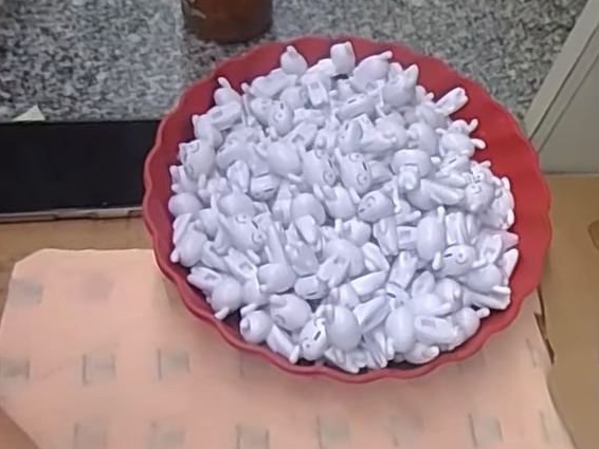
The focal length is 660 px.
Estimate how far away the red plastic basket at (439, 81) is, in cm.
41.8
